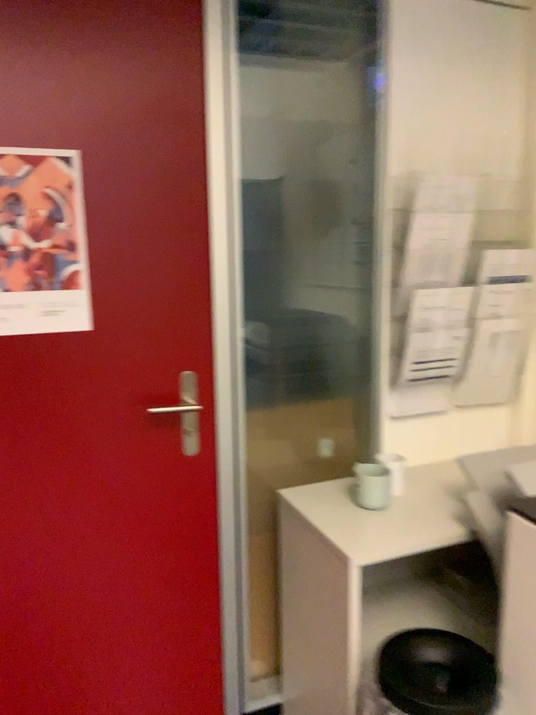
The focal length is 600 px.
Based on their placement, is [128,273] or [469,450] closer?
[128,273]

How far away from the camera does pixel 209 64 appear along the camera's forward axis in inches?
58.8

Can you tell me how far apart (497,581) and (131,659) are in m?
1.02

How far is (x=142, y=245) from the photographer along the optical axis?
1498mm

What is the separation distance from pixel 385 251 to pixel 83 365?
2.99 ft

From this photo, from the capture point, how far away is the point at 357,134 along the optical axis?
1.78 m

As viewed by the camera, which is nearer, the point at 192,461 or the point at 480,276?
the point at 192,461

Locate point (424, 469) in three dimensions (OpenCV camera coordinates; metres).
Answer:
(0.48, 0.36, 1.81)

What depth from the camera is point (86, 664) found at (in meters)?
1.59

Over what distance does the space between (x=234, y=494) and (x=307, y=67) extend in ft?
4.77

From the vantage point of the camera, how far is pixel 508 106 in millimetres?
1864

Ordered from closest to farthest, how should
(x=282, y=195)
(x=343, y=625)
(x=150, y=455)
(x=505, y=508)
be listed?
(x=505, y=508) < (x=343, y=625) < (x=150, y=455) < (x=282, y=195)

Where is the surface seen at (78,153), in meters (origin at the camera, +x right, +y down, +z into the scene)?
(-0.44, -0.46, 1.41)

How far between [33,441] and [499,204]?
1.53m

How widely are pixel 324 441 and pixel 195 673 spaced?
0.78 metres

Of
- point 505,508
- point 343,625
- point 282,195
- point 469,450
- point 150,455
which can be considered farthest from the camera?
point 469,450

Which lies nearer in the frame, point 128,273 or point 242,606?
point 128,273

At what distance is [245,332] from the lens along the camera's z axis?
179 centimetres

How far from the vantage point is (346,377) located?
196 centimetres

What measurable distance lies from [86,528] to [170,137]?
3.34 feet

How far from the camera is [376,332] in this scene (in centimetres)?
180

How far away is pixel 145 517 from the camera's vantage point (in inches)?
63.1

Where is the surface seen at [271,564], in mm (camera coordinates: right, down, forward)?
(13, 687, 1912)
